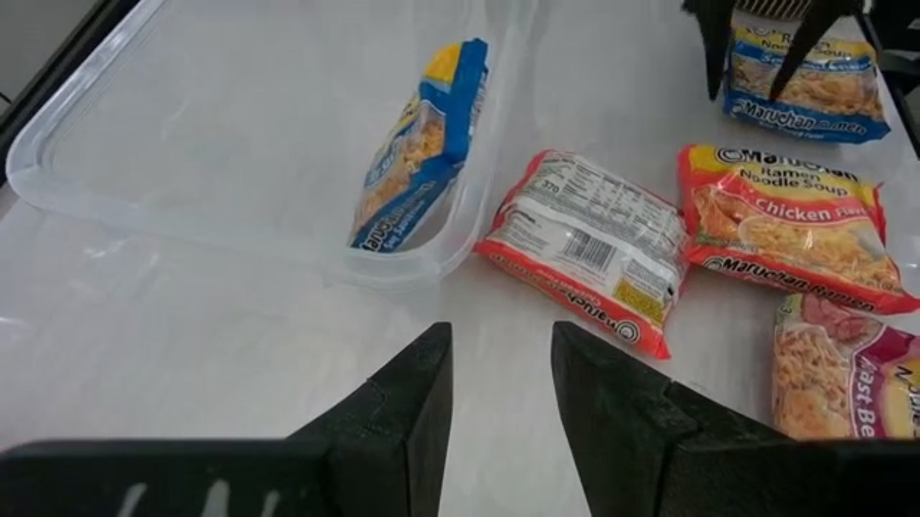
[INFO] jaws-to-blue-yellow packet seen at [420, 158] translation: Left 3 cm, then up 3 cm, then forward 14 cm.
